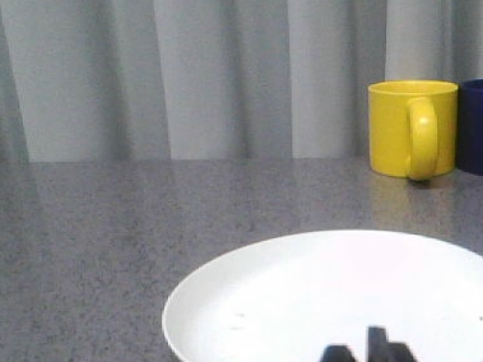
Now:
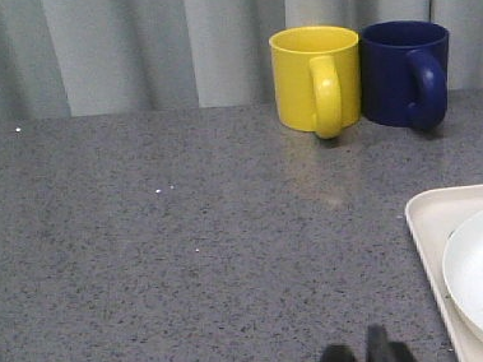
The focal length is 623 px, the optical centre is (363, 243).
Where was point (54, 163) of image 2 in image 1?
[147, 189]
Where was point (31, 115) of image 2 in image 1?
[133, 156]
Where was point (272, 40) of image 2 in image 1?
[370, 88]
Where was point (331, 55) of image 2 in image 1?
[430, 97]
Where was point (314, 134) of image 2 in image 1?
[406, 178]
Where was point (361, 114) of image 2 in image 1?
[455, 165]
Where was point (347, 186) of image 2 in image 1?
[440, 218]
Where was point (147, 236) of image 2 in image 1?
[229, 245]
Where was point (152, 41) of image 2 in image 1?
[255, 92]
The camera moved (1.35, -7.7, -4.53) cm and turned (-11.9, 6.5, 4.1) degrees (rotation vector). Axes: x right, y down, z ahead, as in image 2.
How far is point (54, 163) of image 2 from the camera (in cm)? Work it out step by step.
In image 1: (147, 189)
Lens distortion: small
Corrected for the turn = (147, 189) rotated by (11.9, -6.5, -4.1) degrees = (45, 68)
Shift in y = 68 - 163 = -95 px
Pixels from centre = 68 - 243 = -175 px
Depth = (focal length * move down - pixels from centre * move ahead) / shift = (623 * (-7.7) - (-175) * (-4.53)) / (-95) = (-4797.1 - 792.75) / (-95) = -5589.85 / (-95) = 58.8 cm
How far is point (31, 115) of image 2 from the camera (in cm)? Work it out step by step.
In image 1: (133, 156)
Lens distortion: small
Corrected for the turn = (133, 156) rotated by (11.9, -6.5, -4.1) degrees = (23, 31)
Shift in y = 31 - 115 = -84 px
Pixels from centre = 31 - 243 = -212 px
Depth = (focal length * move down - pixels from centre * move ahead) / shift = (623 * (-7.7) - (-212) * (-4.53)) / (-84) = (-4797.1 - 960.36) / (-84) = -5757.46 / (-84) = 68.5 cm
